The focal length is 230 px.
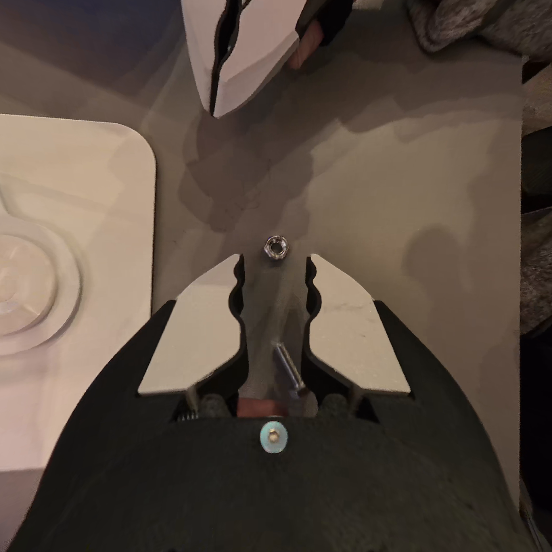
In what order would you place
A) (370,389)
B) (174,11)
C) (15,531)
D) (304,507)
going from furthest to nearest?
(174,11), (15,531), (370,389), (304,507)

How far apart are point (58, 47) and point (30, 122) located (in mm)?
59

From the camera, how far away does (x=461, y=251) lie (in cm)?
18.9

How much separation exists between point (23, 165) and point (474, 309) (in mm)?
344

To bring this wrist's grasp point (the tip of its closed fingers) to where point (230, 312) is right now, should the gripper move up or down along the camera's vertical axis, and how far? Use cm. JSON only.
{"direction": "down", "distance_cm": 2.4}

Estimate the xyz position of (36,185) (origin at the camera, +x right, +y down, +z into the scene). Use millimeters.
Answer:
(-158, -60, 153)

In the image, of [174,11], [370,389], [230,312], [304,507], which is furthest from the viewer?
[174,11]

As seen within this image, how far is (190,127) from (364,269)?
6.62 inches

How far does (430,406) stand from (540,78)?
6.272 feet

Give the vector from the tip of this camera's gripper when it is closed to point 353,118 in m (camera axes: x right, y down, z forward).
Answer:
(0.062, -0.116, 0.043)

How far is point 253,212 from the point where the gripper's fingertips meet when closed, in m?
0.05

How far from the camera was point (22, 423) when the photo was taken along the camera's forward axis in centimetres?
14.5

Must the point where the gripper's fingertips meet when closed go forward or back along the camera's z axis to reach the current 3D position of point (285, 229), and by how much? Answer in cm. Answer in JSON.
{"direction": "forward", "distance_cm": 3.2}

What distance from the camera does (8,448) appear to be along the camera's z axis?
0.14m

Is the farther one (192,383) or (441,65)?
(441,65)

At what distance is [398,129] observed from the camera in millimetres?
189

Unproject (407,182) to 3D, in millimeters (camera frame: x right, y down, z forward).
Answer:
(106, -75, 187)

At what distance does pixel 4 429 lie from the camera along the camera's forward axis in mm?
144

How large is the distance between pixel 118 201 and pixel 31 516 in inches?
6.44

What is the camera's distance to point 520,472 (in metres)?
0.21

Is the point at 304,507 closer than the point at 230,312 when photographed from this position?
Yes

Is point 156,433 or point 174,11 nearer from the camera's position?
point 156,433

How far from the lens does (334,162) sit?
18.2cm

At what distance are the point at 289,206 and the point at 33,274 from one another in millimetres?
171

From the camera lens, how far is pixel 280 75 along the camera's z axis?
18.1 centimetres

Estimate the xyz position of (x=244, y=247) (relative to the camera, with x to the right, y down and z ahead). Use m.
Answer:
(-0.023, -0.021, 0.170)

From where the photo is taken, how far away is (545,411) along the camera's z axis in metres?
0.19
